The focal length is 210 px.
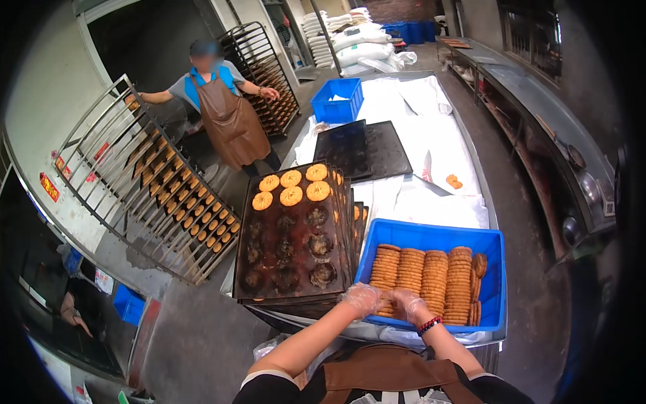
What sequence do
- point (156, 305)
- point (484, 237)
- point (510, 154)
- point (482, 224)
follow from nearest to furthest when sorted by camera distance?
point (484, 237) < point (482, 224) < point (156, 305) < point (510, 154)

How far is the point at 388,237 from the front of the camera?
0.786 m

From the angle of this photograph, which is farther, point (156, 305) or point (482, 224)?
point (156, 305)

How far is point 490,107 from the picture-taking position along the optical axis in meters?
1.867

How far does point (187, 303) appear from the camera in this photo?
4.747ft

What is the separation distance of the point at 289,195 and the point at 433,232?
597 millimetres

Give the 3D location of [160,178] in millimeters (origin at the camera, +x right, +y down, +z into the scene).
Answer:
(-1184, -157, 1172)

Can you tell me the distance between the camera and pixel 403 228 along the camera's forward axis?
2.362 ft

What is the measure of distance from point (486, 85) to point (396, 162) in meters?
2.261

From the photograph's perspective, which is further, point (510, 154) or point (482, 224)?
point (510, 154)

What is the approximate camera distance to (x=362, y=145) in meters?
1.308

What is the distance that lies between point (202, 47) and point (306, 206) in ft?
4.787

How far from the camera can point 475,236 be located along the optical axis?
2.038 ft

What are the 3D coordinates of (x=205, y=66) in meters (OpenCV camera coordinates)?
(-0.860, -0.998, 1.115)

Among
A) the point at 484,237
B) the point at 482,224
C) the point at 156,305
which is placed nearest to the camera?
the point at 484,237

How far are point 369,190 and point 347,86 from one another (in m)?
1.227

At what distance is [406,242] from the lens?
0.768 metres

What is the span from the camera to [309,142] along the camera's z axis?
148.2 centimetres

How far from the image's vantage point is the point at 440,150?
3.687 ft

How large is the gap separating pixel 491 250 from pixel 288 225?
0.795 m

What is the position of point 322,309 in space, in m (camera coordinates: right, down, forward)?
(0.001, 0.397, 0.698)

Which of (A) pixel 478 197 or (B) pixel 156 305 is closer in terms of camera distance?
(A) pixel 478 197

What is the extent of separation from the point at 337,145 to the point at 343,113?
12.83 inches
